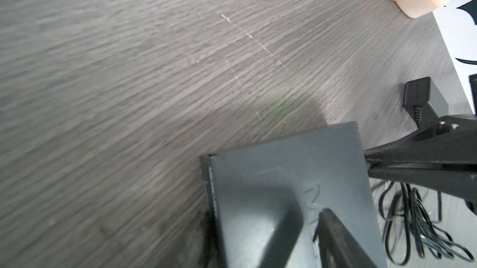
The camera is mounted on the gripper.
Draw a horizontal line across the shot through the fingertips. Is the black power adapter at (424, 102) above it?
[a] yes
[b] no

[a]

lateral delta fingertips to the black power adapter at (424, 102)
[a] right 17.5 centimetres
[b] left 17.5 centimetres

[a]

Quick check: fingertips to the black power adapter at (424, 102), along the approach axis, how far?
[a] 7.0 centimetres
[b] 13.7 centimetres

[b]

